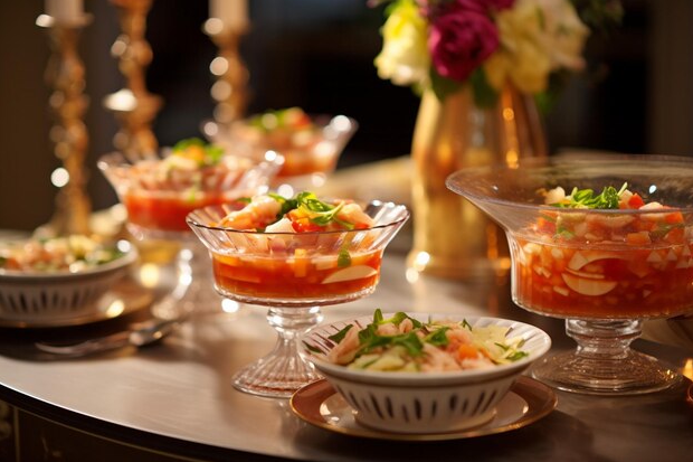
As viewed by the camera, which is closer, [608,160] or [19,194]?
[608,160]

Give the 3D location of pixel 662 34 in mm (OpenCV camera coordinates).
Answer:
(1436, -894, 5324)

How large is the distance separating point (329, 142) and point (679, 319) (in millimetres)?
1348

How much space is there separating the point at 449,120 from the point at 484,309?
18.9 inches

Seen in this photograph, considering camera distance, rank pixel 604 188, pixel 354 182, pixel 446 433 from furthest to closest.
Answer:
pixel 354 182 → pixel 604 188 → pixel 446 433

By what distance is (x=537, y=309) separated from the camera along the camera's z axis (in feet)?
6.01

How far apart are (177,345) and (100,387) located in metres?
0.28

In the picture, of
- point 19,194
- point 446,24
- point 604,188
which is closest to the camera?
point 604,188

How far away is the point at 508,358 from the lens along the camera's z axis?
1583 millimetres

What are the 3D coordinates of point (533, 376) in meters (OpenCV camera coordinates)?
(0.30, 0.23, 1.85)

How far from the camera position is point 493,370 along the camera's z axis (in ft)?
4.84

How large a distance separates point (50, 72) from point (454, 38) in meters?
1.10

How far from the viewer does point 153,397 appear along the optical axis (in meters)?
1.80

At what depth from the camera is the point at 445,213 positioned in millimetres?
2594

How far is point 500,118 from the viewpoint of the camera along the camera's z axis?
255cm

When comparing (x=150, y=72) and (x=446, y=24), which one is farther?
(x=150, y=72)

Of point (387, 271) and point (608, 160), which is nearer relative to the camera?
point (608, 160)

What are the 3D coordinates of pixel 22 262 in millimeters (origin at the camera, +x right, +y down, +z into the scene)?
(-628, 61, 2272)

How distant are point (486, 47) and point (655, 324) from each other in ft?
2.23

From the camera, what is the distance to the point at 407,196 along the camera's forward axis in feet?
10.4

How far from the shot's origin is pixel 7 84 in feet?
18.8

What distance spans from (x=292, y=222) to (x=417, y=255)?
88 cm

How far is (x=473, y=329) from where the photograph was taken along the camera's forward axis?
166 cm
